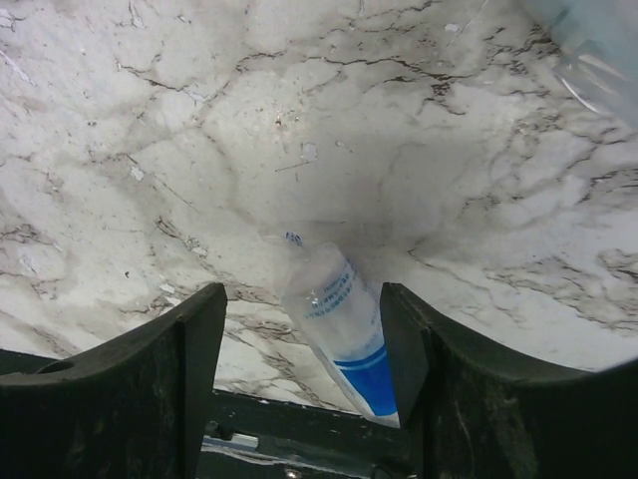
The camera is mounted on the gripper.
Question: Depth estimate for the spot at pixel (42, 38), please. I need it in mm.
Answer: 153 millimetres

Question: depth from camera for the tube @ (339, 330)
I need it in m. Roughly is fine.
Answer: 0.16 metres

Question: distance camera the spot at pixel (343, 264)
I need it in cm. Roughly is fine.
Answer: 16 centimetres

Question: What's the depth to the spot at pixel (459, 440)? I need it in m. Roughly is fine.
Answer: 0.07 metres

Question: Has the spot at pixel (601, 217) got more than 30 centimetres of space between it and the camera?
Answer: No

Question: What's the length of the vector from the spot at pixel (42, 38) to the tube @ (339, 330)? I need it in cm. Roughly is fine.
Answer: 16 centimetres

